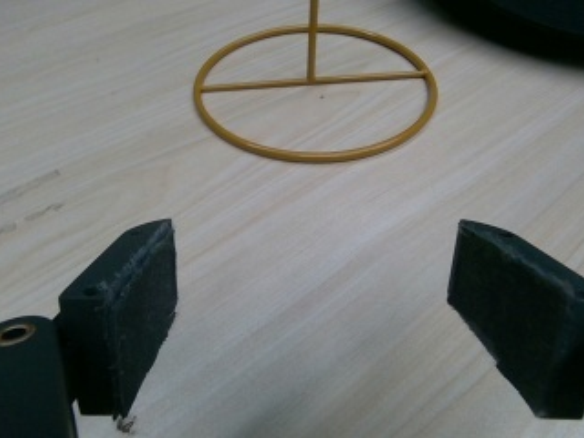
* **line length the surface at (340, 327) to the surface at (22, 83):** 28.2 cm
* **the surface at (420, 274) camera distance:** 17.4 cm
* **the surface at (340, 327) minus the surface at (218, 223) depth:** -3.5 cm
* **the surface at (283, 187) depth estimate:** 20.8 cm
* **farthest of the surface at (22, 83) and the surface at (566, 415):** The surface at (22, 83)
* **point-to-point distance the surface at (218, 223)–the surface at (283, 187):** 4.0 cm
